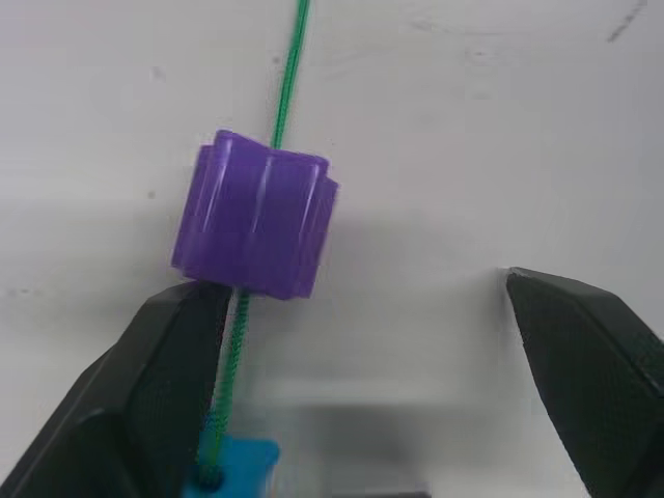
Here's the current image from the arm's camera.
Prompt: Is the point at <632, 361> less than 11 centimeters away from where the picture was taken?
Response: Yes.

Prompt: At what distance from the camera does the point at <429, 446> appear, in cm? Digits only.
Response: 10.0

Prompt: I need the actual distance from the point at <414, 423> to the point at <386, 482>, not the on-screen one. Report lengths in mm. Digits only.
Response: 16

